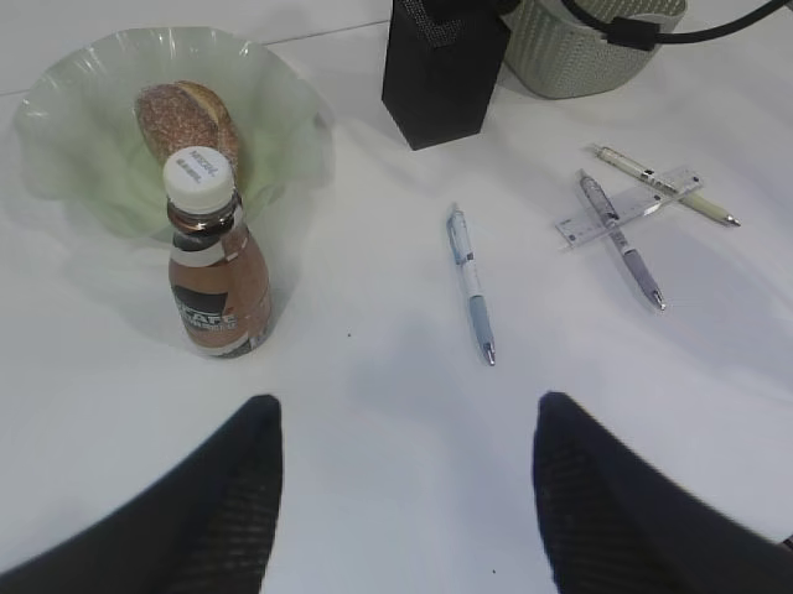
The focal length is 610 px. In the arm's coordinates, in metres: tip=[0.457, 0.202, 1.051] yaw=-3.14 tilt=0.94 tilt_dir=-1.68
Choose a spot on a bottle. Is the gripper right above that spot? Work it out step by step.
Bottle: pixel (218, 269)
Where the gripper would land: (329, 585)
Error right in the image: about -0.078 m
Error up in the image: about 0.145 m
Image right, in the arm's axes = (cos(yaw), sin(yaw)) = (cos(-3.14), sin(-3.14)) = (-1.000, -0.002)
Image up, in the arm's axes = (-sin(yaw), cos(yaw)) = (0.002, -1.000)
Move = error right * image right + error up * image up = -0.078 * (-1.000, -0.002) + 0.145 * (0.002, -1.000) = (0.078, -0.145) m
New position = tip + move = (0.457, 0.202) + (0.078, -0.145) = (0.535, 0.057) m
Length of the move = sqrt(0.078^2 + (-0.145)^2) = 0.165 m
Lined up (within 0.02 m)? 0.165 >= 0.02, so no
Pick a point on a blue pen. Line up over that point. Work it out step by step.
Blue pen: pixel (459, 232)
Where the gripper would land: (329, 585)
Error right in the image: about 0.084 m
Error up in the image: about 0.257 m
Image right, in the arm's axes = (cos(yaw), sin(yaw)) = (cos(-3.14), sin(-3.14)) = (-1.000, -0.002)
Image up, in the arm's axes = (-sin(yaw), cos(yaw)) = (0.002, -1.000)
Move = error right * image right + error up * image up = 0.084 * (-1.000, -0.002) + 0.257 * (0.002, -1.000) = (-0.083, -0.257) m
New position = tip + move = (0.457, 0.202) + (-0.083, -0.257) = (0.374, -0.055) m
Length of the move = sqrt((-0.083)^2 + (-0.257)^2) = 0.270 m
Already lined up (within 0.02 m)? 0.270 >= 0.02, so no
